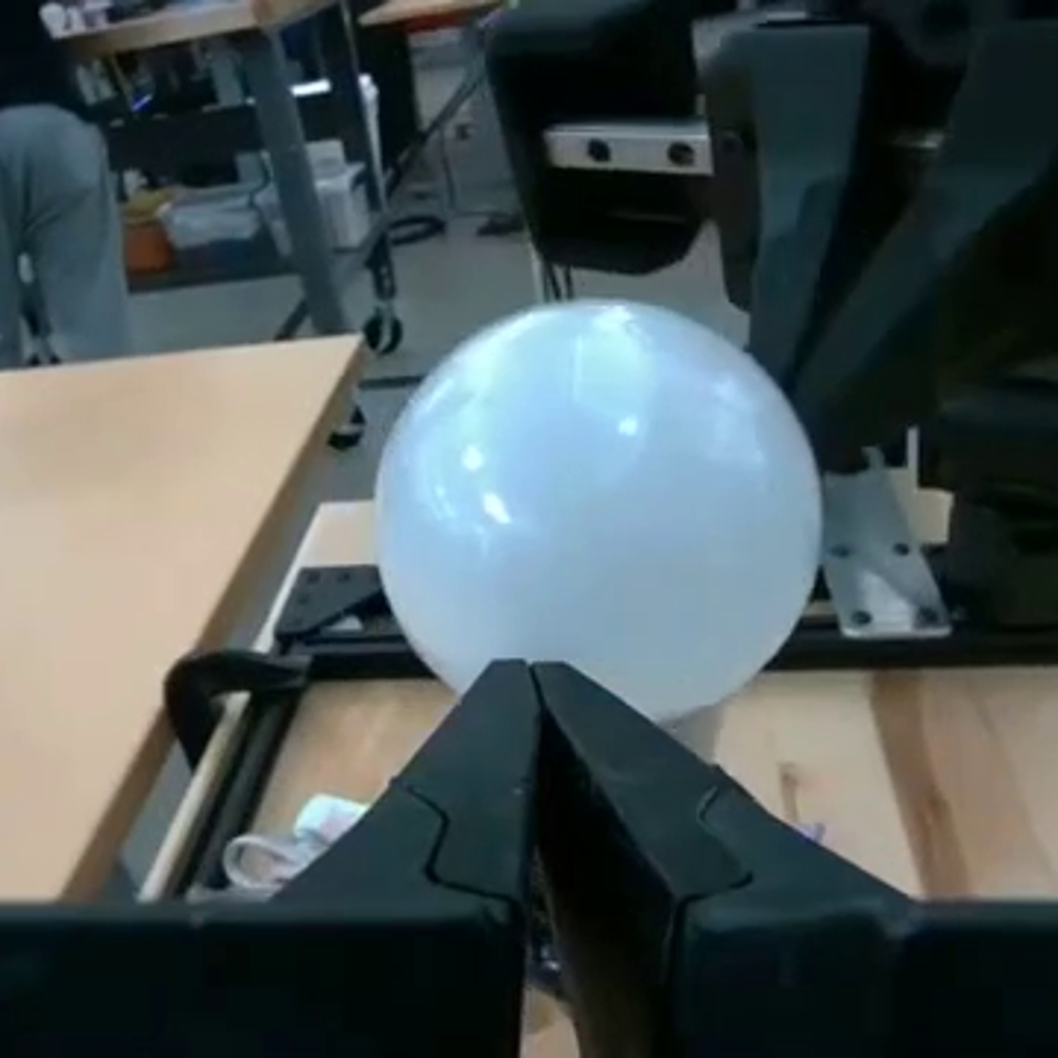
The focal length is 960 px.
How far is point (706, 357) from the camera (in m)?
0.130
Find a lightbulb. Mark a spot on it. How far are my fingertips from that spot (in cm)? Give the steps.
Where the fingertips would meet: at (534, 704), depth ≈ 11.0 cm
Lightbulb: at (598, 468), depth ≈ 12.2 cm
Ahead = object depth − fingertip depth = 12.2 − 11.0 = 1.2 cm
Right of the fingertips ≈ 0.9 cm
Down from the fingertips ≈ -2.8 cm
Distance = √(ahead² + right² + down²) = √(1.2² + 0.9² + (-2.8)²) = 3.2 cm
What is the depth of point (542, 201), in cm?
22.5
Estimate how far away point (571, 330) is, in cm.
13.2
